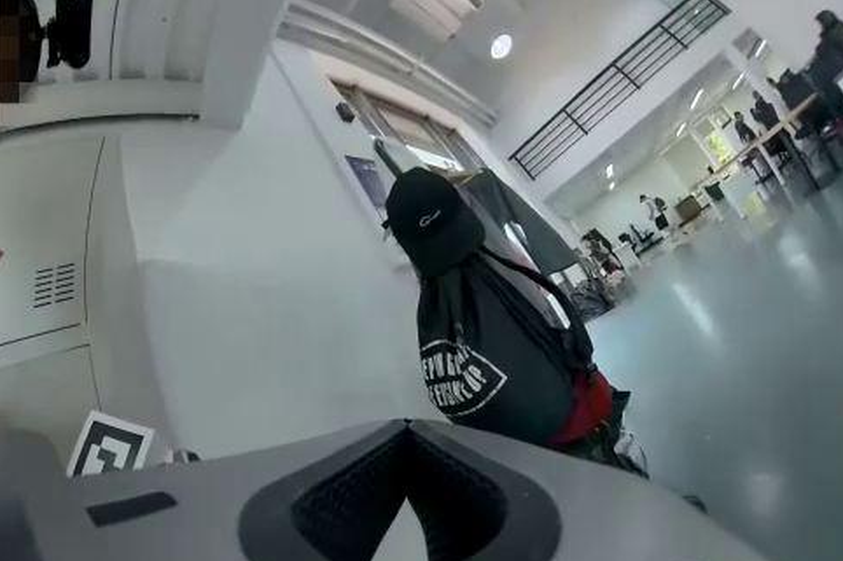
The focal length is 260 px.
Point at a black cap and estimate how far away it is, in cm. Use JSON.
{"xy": [434, 224], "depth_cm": 52.6}
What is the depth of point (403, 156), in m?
0.721
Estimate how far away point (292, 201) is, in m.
1.155
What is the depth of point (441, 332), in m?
0.454
